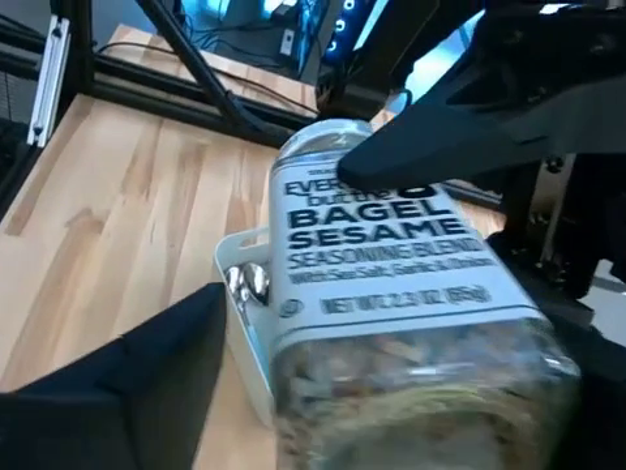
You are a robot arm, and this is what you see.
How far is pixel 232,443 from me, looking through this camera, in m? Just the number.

0.401

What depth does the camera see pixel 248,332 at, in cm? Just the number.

44.3

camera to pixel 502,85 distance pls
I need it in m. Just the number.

0.122

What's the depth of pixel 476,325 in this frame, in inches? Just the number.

2.5

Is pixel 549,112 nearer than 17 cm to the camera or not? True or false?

True

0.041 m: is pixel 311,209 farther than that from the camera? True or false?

True

